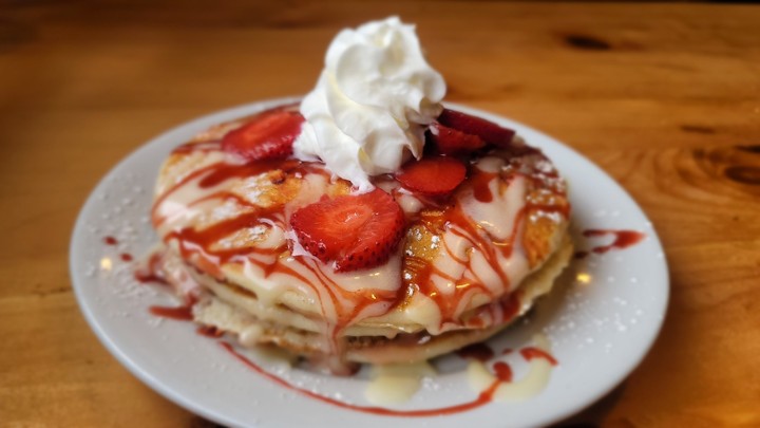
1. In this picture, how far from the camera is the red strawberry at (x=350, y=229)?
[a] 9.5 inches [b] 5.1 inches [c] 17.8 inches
[c]
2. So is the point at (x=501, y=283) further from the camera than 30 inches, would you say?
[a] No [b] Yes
[a]
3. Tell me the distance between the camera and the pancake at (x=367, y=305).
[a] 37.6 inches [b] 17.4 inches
[b]
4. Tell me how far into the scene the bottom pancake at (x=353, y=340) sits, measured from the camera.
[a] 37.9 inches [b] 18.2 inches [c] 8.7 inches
[b]
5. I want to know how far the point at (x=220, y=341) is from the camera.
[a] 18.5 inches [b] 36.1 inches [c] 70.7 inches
[a]
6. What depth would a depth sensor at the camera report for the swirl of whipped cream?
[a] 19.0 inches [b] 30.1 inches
[a]
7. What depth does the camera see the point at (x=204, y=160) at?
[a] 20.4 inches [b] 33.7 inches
[a]
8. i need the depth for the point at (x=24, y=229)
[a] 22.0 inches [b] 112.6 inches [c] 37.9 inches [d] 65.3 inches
[a]
